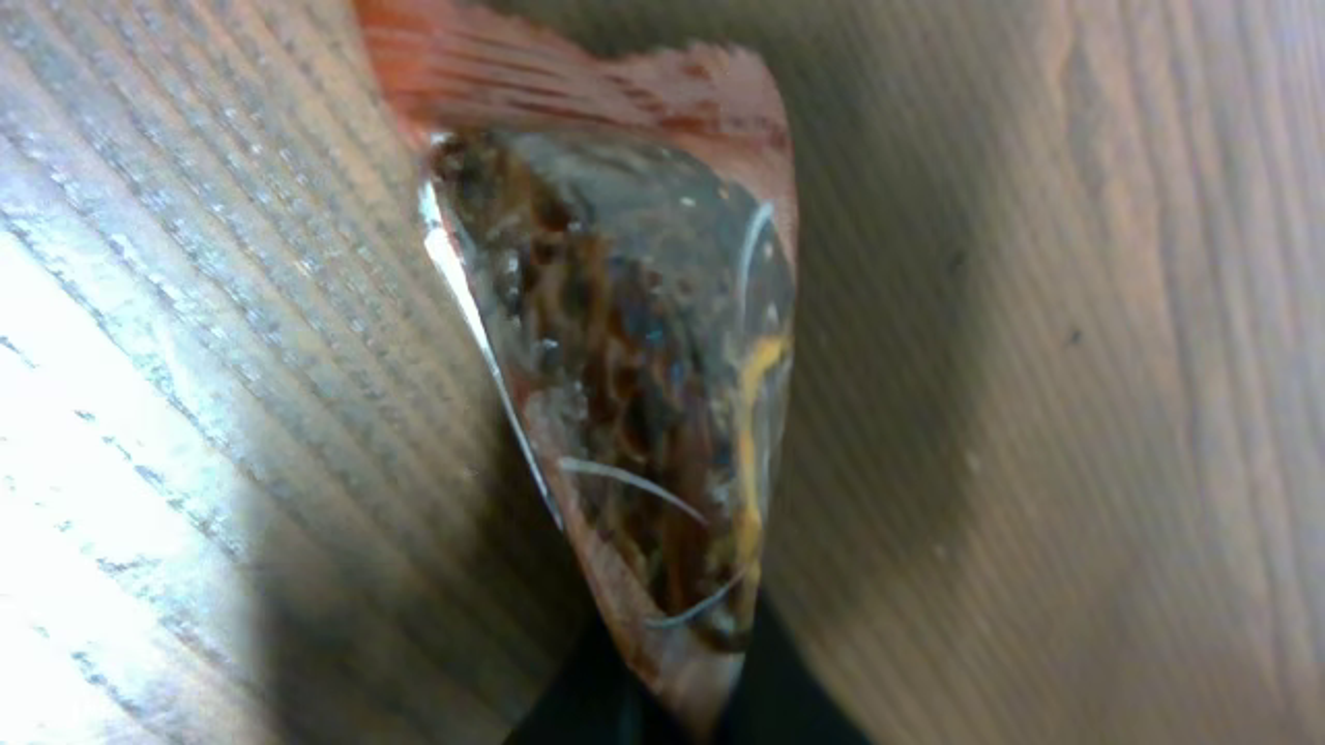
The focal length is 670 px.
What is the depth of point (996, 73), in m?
0.116
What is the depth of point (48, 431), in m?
0.067
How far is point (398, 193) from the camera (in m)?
0.078
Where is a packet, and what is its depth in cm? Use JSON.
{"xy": [609, 189], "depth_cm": 6.8}
